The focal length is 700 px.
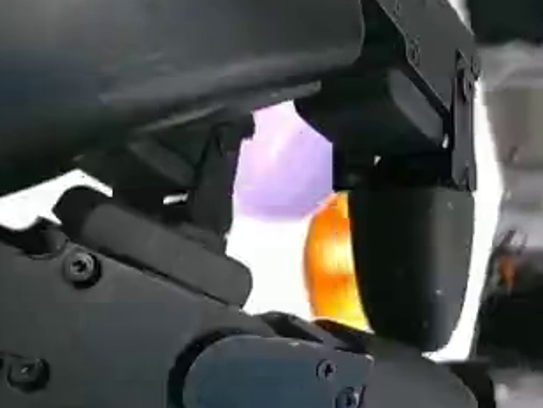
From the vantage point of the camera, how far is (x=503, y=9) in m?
1.041

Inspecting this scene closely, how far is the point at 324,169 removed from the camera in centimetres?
41.9

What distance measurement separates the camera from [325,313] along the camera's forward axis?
0.438 metres

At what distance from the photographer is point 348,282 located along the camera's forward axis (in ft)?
1.406

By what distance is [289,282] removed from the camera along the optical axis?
0.419 m

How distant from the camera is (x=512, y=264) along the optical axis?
9.392 feet
